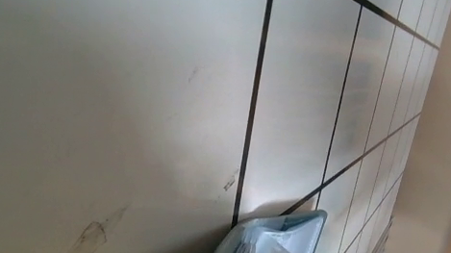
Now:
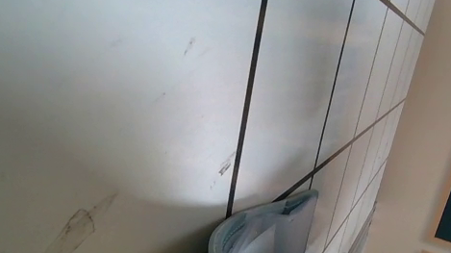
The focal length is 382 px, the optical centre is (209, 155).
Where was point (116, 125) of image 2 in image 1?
[127, 146]
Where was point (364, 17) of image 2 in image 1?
[372, 34]
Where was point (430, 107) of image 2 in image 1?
[446, 121]
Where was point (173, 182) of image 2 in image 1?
[179, 197]
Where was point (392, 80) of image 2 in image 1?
[405, 95]
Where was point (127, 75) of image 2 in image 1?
[136, 102]
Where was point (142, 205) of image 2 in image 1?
[150, 218]
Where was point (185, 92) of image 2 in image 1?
[190, 115]
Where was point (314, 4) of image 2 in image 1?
[317, 28]
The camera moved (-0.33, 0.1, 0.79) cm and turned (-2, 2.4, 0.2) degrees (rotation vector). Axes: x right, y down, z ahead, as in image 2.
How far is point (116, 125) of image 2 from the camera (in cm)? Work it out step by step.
Match in image 1: (127, 146)
Lens distortion: small
Corrected for the turn = (127, 146) rotated by (2, -2.4, -0.2) degrees = (110, 133)
Shift in y = 133 − 125 = 8 px, too small to triangulate
Depth ≈ 7.0 cm
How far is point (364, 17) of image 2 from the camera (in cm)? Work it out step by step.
Match in image 1: (372, 34)
Lens distortion: small
Corrected for the turn = (372, 34) rotated by (2, -2.4, -0.2) degrees = (355, 21)
Shift in x = 355 − 364 = -9 px, too small to triangulate
Depth ≈ 21.5 cm
